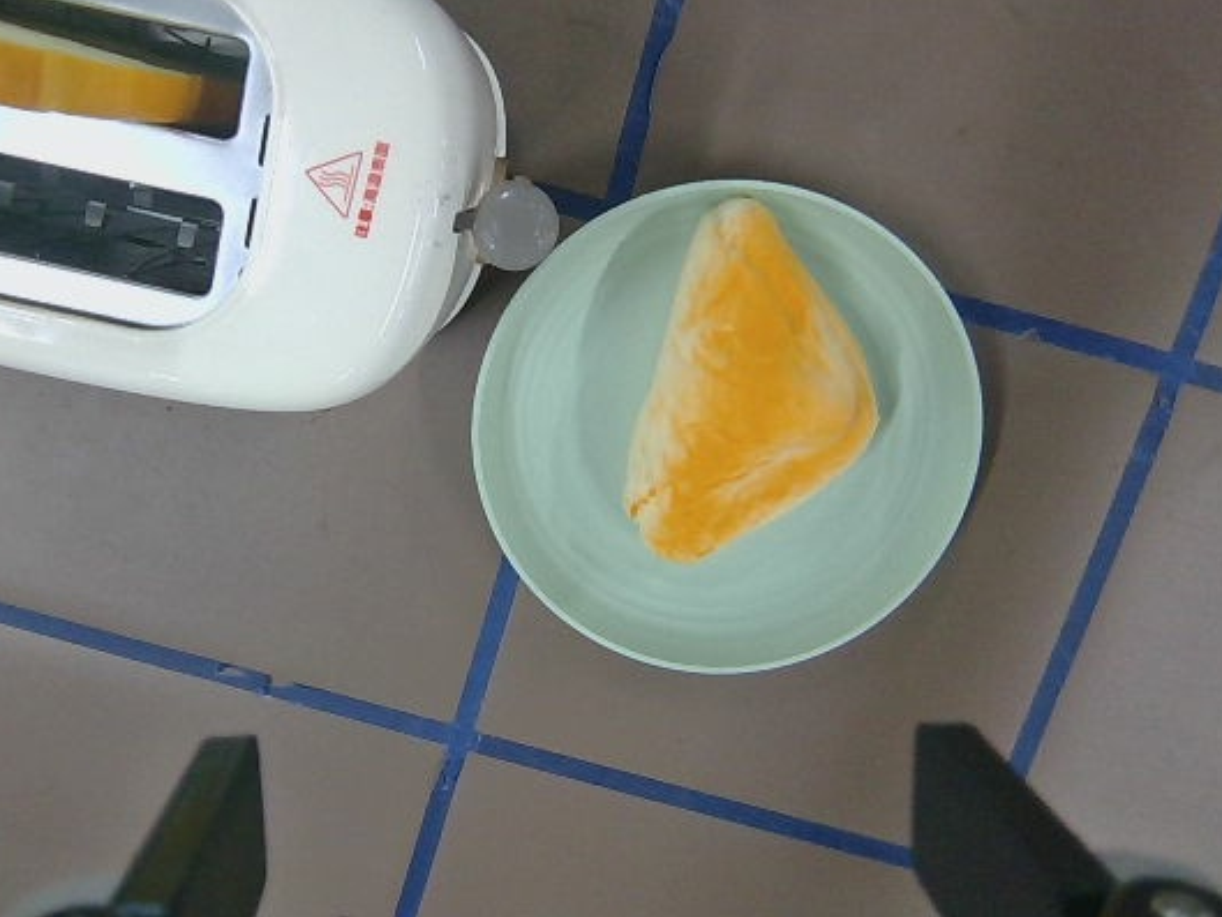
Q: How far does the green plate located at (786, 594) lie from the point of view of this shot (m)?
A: 0.448
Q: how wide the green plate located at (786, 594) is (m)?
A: 0.200
